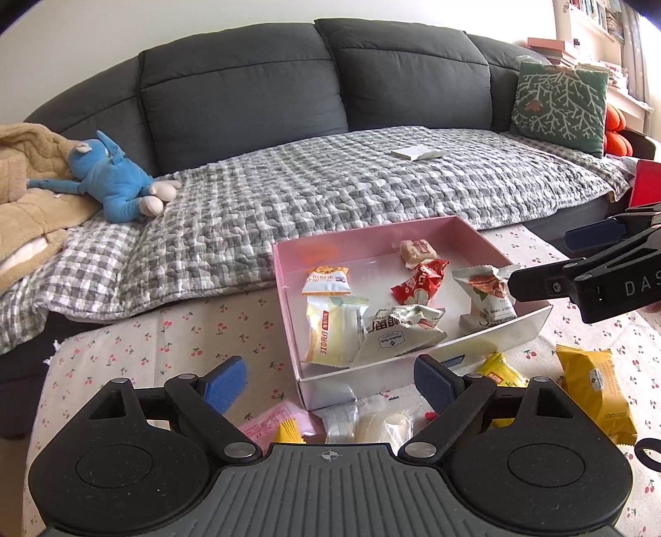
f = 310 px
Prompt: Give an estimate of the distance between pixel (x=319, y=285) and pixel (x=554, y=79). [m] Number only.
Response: 1.172

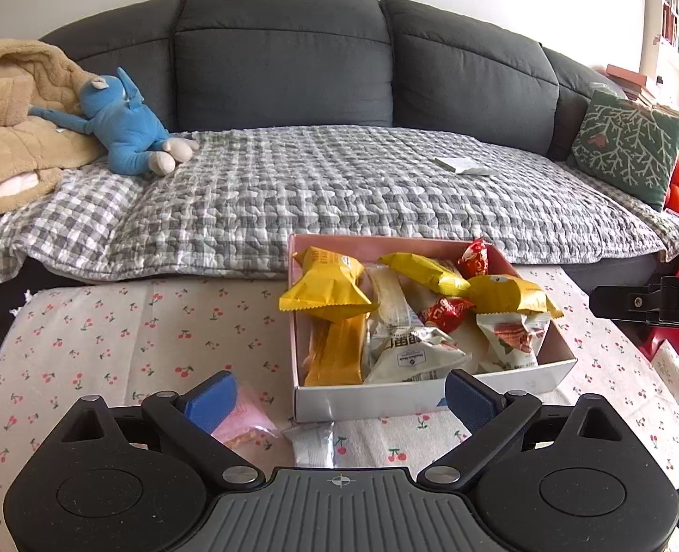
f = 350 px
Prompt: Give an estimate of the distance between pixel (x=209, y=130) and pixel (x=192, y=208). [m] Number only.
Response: 0.437

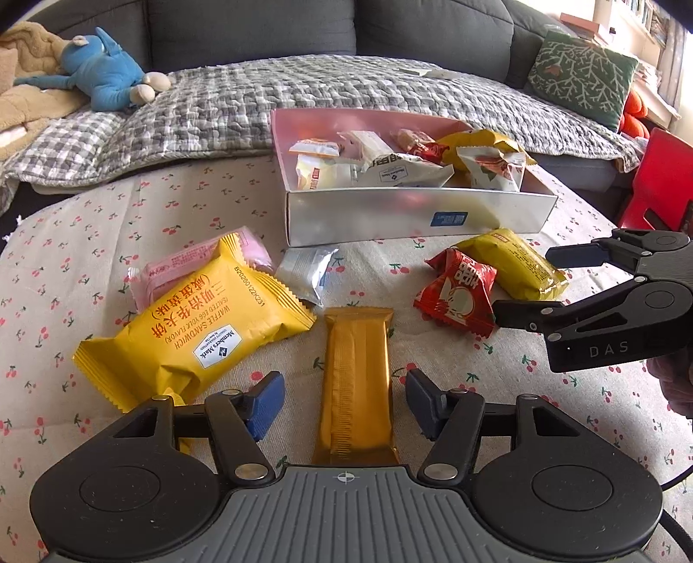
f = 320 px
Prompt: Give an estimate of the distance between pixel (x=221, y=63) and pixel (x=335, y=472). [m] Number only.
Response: 0.871

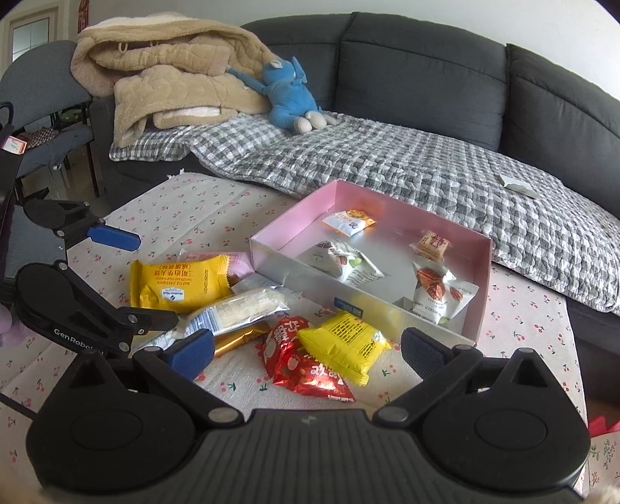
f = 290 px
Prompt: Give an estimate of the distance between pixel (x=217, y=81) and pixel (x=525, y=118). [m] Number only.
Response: 0.960

